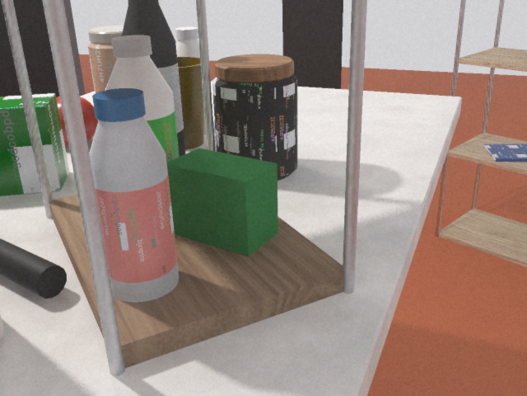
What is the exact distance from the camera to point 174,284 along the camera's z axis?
0.38 meters

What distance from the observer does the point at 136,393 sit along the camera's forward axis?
1.023ft

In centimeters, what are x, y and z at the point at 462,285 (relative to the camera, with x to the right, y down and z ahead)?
(62.7, 27.6, 174.2)

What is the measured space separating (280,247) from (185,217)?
7.8cm

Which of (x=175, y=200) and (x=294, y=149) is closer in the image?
(x=175, y=200)

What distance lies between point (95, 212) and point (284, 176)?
325mm

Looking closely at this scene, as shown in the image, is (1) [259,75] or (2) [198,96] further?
(2) [198,96]

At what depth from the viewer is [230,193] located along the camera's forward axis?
0.40 m

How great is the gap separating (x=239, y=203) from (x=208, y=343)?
10.2cm

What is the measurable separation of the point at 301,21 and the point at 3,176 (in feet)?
6.10

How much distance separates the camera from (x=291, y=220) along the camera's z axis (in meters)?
0.51

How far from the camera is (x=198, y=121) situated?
0.69m

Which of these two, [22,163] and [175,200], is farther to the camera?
[22,163]

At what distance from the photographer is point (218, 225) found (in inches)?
16.47

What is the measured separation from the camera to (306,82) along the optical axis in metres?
2.33

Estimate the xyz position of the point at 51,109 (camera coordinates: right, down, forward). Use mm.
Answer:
(-220, -92, 575)

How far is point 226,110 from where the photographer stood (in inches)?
22.04
